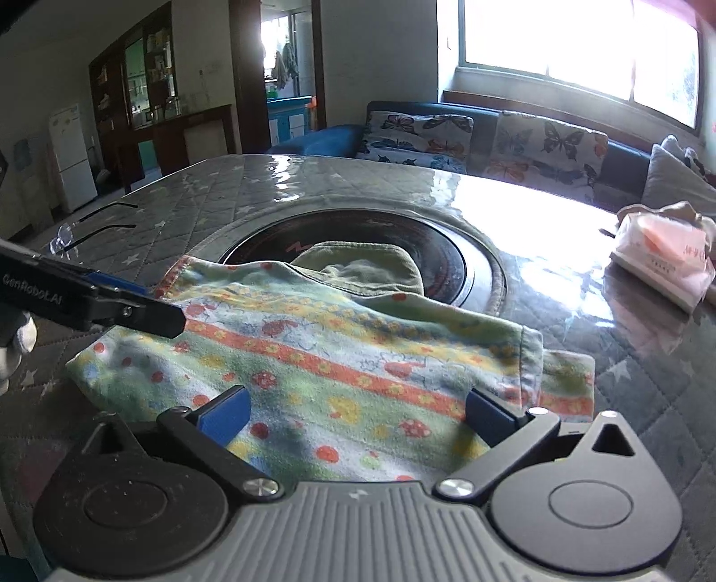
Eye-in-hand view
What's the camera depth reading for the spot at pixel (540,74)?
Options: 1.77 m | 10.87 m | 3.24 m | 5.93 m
1.77 m
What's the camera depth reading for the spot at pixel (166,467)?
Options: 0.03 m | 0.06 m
0.06 m
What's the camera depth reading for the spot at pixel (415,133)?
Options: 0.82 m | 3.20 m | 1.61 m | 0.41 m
1.61 m
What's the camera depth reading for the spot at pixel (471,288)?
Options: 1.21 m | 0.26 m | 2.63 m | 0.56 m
0.26 m
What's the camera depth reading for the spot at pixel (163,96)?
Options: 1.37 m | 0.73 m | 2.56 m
2.56 m
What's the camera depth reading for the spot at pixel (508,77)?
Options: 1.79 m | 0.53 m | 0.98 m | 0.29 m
1.79 m
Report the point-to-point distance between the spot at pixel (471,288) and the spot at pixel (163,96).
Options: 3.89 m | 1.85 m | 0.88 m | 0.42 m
3.89 m
